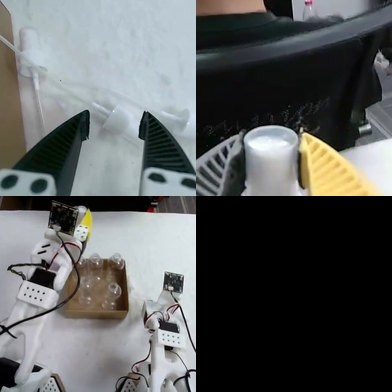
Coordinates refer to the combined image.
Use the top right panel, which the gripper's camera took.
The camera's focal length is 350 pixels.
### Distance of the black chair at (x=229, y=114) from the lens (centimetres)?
49.5

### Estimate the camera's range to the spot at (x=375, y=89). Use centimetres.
65.2

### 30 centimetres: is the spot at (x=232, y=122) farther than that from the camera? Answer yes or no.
yes

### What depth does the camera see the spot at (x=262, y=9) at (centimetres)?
51.3

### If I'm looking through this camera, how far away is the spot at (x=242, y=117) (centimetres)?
50.7

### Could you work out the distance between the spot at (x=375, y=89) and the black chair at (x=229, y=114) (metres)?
0.290

